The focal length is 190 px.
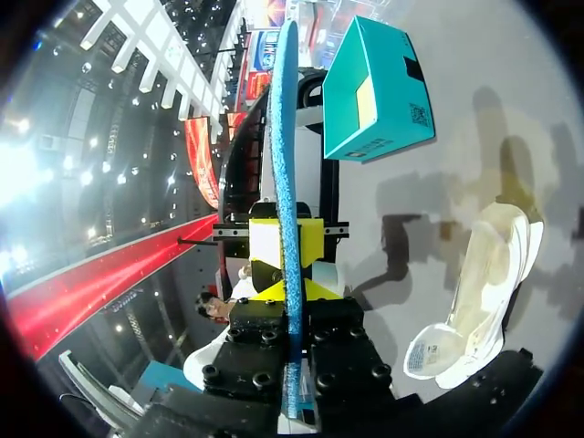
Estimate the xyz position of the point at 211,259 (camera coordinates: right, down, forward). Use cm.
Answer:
(-305.6, 177.9, 634.1)

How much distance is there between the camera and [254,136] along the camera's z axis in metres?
2.510

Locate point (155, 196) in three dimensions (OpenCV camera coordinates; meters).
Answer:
(-4.357, -0.418, 4.849)

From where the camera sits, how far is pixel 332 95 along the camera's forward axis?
0.611 m

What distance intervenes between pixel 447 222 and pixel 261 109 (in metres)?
2.716

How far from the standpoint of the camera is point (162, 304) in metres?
4.659

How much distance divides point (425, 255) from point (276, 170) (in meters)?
0.382

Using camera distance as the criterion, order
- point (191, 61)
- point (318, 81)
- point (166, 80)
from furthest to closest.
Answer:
point (191, 61), point (166, 80), point (318, 81)

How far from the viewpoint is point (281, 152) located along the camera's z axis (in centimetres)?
7.4

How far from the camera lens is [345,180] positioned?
2.722ft

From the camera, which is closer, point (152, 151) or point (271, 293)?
point (271, 293)

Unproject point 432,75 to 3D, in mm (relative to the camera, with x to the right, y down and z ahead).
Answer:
(273, -272, 245)

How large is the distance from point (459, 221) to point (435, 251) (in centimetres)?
8.2

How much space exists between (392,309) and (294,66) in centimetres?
53.7

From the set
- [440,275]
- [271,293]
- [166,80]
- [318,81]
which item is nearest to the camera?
[271,293]

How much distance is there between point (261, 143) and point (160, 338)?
6776mm

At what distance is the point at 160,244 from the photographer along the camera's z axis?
191.15 inches

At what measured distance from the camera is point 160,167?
4.892 metres

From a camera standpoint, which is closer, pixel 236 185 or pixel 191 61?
pixel 236 185

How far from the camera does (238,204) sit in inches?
105.21

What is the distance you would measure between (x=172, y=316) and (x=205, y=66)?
941.8cm

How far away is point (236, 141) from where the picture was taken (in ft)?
7.784

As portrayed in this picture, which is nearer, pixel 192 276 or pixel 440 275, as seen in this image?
pixel 440 275
